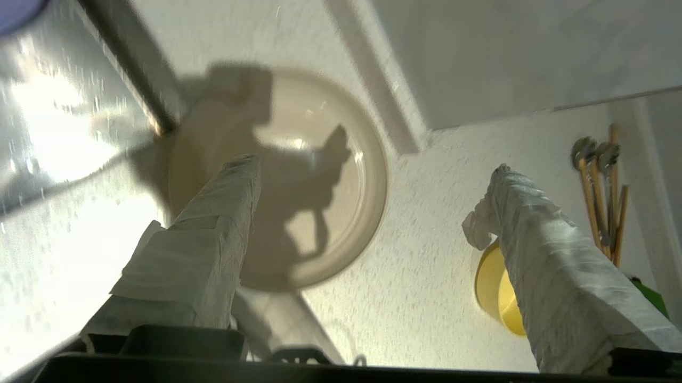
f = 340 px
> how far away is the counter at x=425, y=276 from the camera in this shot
404 mm
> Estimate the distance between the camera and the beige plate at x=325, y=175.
359 mm
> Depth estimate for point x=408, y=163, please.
402 mm
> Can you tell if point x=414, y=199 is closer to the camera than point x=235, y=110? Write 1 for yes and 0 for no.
0
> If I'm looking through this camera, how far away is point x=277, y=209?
344 mm
